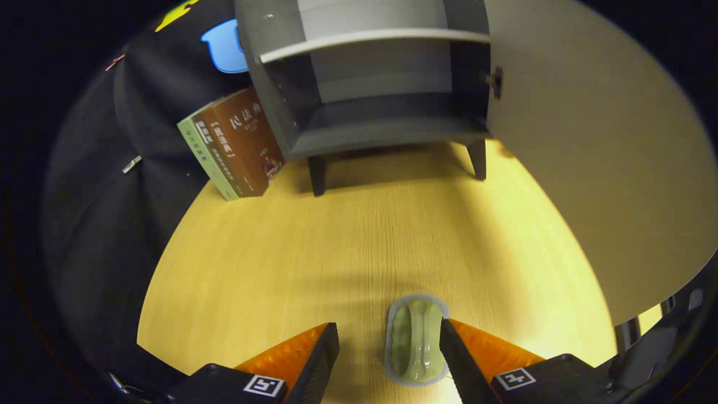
Seen from the camera, the grey cabinet near <365, 67> lies at a depth of 53 cm.
From where the picture was taken, the pale green soft packet near <416, 341> is about 18 cm away.
Measured from the camera, the closer of point <292, 381> and point <304, 186> is point <292, 381>.
Going straight from the pale green soft packet near <416, 341> to point <380, 185> covers 32 cm.
From where the picture was taken, point <291, 146> is about 39 cm away.
Point <331, 98> appears at a camera distance of 60 cm.
